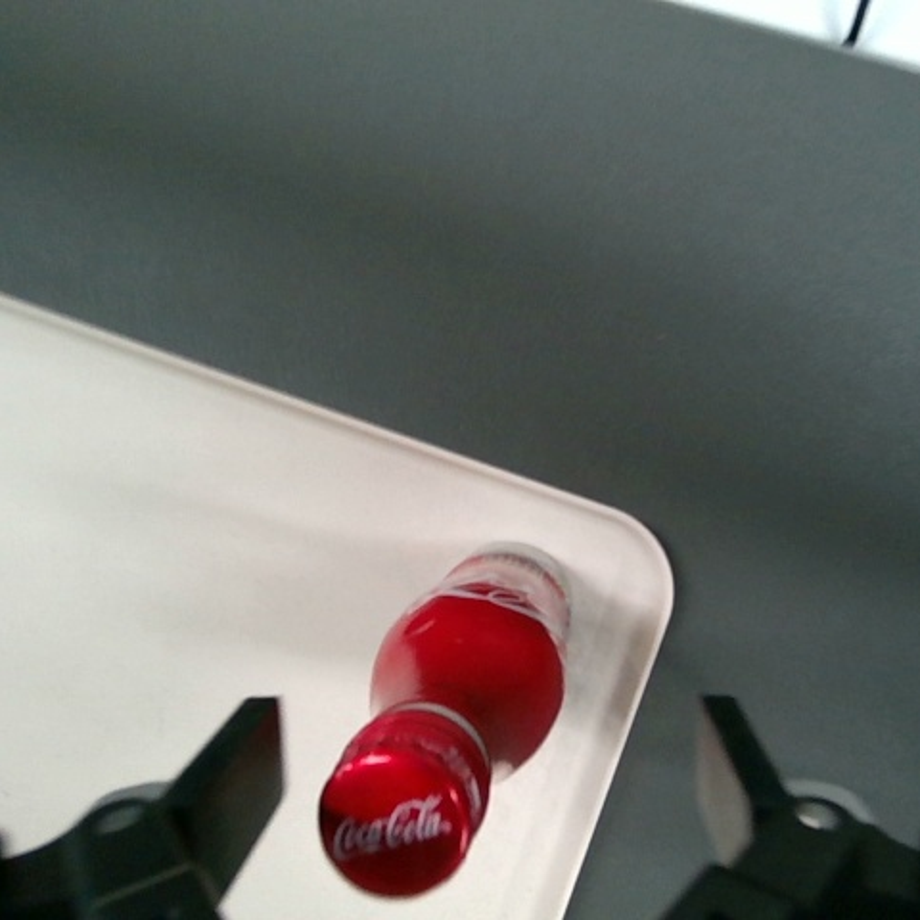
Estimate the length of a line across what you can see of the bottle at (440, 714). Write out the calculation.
Real size ≈ 4.8 cm
Edge pixels: (372, 680), (528, 758)
Apparent size = √((528 - 372)² + (758 - 680)²) = 174 px
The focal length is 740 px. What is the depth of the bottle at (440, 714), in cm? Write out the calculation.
Distance = focal length × real size / apparent size = 740 × 4.8 / 174 = 20.4 cm
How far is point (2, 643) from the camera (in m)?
0.329
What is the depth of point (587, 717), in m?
0.318
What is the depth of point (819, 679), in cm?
31.6
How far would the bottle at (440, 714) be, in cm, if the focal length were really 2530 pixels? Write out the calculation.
Distance = focal length × real size / apparent size = 2530 × 4.8 / 174 = 69.8 cm
